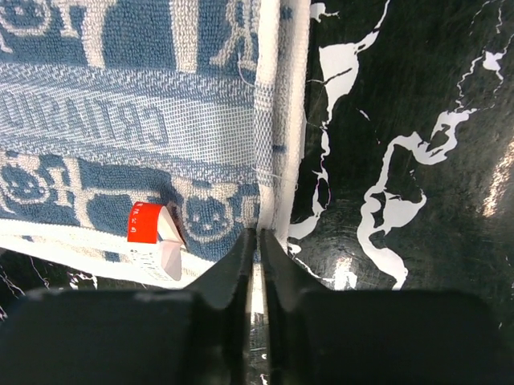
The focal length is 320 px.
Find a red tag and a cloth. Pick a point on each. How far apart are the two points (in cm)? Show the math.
Red tag: at (141, 228), depth ≈ 14.0 cm
Cloth: at (161, 102), depth ≈ 12.7 cm
Gap in the image plane ≈ 5.4 cm
Depth gap = 14.0 − 12.7 = 1.3 cm
Total distance = √(gap in the image plane² + depth gap²) = √(5.4² + 1.3²) = 5.6 cm
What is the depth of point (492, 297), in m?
0.136
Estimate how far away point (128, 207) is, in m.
0.161
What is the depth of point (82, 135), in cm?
14.4
